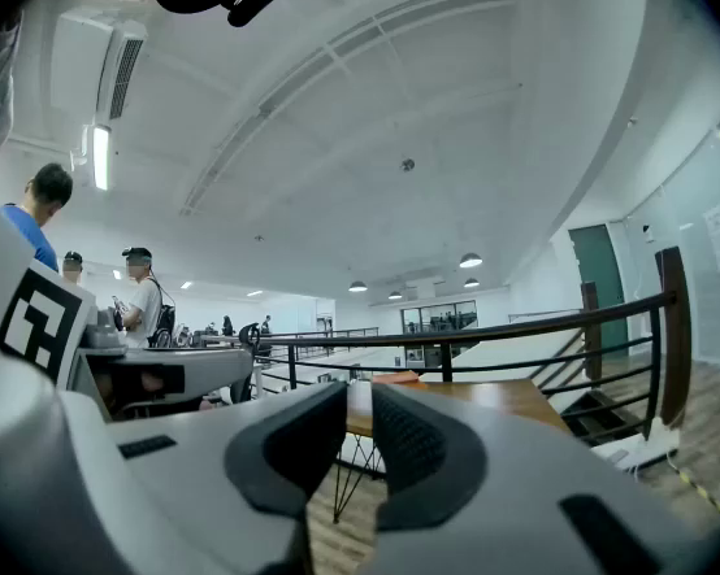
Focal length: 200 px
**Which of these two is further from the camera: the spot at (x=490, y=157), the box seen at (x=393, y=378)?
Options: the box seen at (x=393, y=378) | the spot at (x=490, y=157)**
the spot at (x=490, y=157)

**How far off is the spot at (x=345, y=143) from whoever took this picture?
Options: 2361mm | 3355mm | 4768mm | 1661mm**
2361mm

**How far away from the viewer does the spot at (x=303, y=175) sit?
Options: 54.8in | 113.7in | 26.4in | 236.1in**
113.7in

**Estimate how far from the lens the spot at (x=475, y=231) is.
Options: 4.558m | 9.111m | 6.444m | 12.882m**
4.558m

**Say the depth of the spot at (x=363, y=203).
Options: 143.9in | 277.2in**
143.9in

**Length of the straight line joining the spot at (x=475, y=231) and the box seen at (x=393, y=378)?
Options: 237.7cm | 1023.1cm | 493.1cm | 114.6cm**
493.1cm

